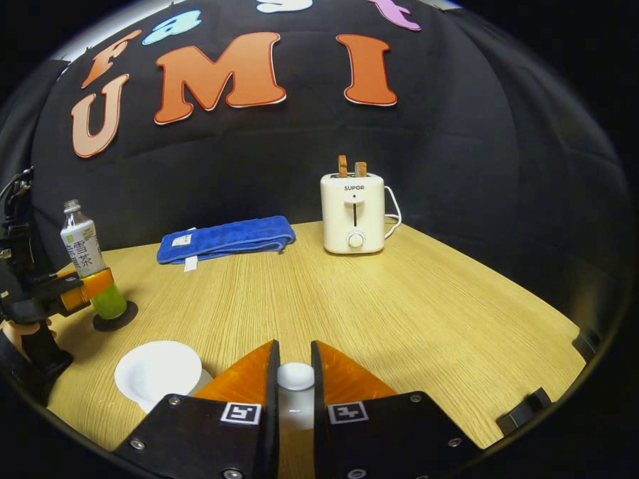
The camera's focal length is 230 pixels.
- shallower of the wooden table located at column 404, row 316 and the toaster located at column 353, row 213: the wooden table
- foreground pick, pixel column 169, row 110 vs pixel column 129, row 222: pixel column 169, row 110
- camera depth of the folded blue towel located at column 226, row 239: 56.0 centimetres
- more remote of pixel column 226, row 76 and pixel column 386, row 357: pixel column 226, row 76
